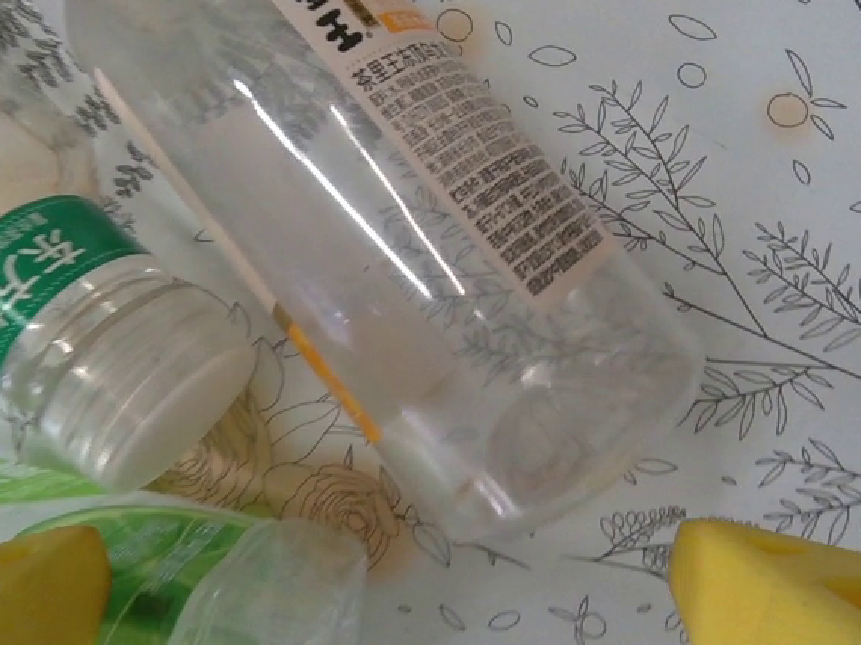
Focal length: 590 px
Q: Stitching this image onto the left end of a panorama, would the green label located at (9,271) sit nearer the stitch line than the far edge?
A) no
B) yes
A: A
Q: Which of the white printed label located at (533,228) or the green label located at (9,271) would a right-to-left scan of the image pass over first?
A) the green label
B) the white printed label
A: B
